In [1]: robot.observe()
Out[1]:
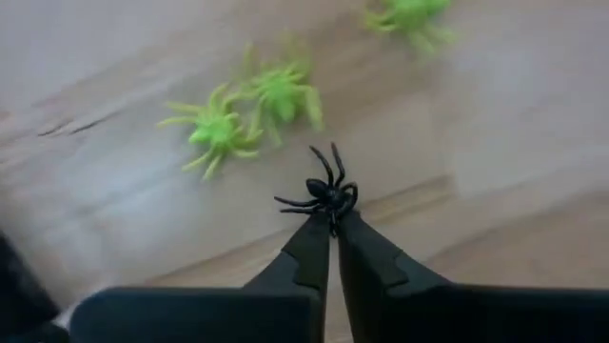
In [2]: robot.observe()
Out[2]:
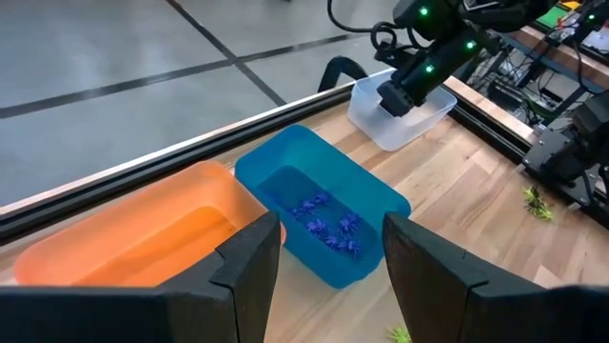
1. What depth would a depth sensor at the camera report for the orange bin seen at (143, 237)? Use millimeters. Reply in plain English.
The camera is 322 millimeters from the orange bin seen at (143, 237).
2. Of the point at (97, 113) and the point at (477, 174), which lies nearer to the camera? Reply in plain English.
The point at (477, 174).
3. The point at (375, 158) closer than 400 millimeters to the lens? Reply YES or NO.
NO.
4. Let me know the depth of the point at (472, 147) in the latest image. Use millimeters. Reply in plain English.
The camera is 607 millimeters from the point at (472, 147) in the latest image.
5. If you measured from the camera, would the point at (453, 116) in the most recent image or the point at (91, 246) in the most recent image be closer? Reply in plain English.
I'd say the point at (91, 246) in the most recent image.
